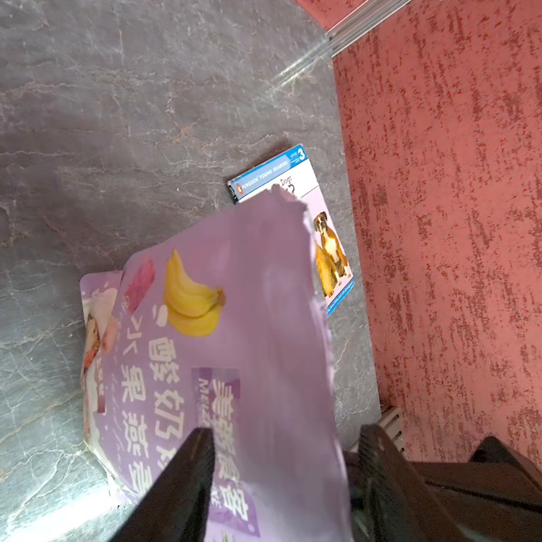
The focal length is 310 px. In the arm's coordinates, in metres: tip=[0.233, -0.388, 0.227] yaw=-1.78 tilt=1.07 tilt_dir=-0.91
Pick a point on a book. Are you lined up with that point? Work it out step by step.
Book: pixel (288, 171)
Going straight down, the gripper lands at: (242, 431)
Gap right in the image ≈ 0.221 m
Gap up in the image ≈ 0.254 m
Image right, in the arm's axes = (cos(yaw), sin(yaw)) = (cos(-1.78), sin(-1.78)) = (-0.208, -0.978)
Image up, in the arm's axes = (-sin(yaw), cos(yaw)) = (0.978, -0.208)
Move = gap right * image right + gap up * image up = 0.221 * (-0.208, -0.978) + 0.254 * (0.978, -0.208) = (0.202, -0.269) m
New position = tip + move = (0.233, -0.388) + (0.202, -0.269) = (0.435, -0.657) m
Length of the move = sqrt(0.202^2 + (-0.269)^2) = 0.336 m
Lined up (within 0.02 m)? 0.336 >= 0.02, so no
